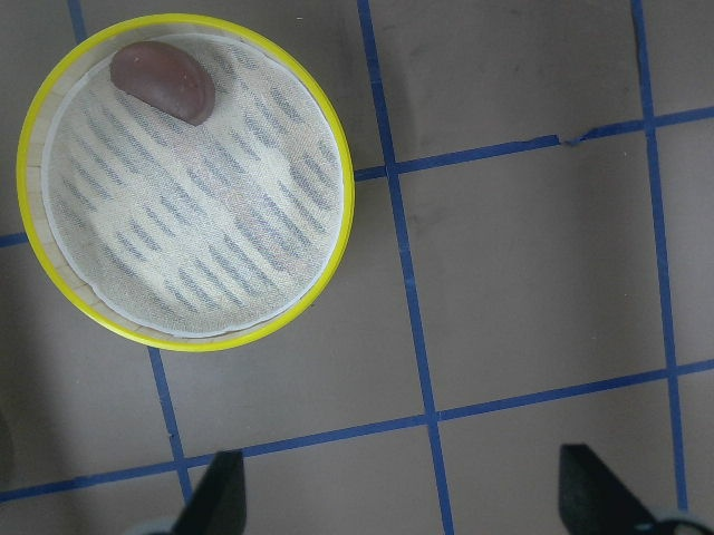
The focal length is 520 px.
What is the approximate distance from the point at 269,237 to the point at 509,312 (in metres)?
0.236

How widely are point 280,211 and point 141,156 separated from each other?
116mm

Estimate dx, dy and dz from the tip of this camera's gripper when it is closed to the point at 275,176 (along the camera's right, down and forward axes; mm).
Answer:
(-74, -124, 221)

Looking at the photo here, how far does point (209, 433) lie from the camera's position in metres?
0.492

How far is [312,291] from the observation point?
374 millimetres

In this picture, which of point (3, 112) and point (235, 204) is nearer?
point (235, 204)

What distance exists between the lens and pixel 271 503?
50.5 centimetres

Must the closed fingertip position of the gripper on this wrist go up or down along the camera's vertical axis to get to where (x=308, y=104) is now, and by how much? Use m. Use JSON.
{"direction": "up", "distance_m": 0.171}

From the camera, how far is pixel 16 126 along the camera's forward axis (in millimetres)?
446

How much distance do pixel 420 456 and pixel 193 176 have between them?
1.086 ft

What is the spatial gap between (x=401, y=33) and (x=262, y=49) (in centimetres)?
15.5

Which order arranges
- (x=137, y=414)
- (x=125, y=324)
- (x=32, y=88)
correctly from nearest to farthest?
(x=125, y=324)
(x=32, y=88)
(x=137, y=414)

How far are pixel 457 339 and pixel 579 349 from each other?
0.117 meters

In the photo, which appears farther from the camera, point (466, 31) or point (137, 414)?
point (137, 414)

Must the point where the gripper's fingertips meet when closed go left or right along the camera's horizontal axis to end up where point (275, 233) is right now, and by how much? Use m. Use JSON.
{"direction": "left", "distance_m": 0.076}

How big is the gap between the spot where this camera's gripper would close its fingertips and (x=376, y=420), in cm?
34.7

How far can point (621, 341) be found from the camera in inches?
19.40

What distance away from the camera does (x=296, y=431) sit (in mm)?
495

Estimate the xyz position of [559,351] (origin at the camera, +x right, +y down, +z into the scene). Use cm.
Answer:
(19.0, 8.0, 49.2)

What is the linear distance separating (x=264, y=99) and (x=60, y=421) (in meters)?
0.360

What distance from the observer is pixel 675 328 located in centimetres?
49.3

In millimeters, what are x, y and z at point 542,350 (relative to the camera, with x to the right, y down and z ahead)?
(174, 79, 491)

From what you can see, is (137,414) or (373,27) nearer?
(373,27)

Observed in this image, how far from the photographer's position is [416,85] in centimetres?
45.2

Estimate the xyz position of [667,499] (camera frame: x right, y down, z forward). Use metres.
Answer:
(0.310, 0.234, 0.519)

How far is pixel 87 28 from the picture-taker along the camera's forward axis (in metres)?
0.437

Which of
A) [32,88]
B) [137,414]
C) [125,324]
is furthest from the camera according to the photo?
[137,414]
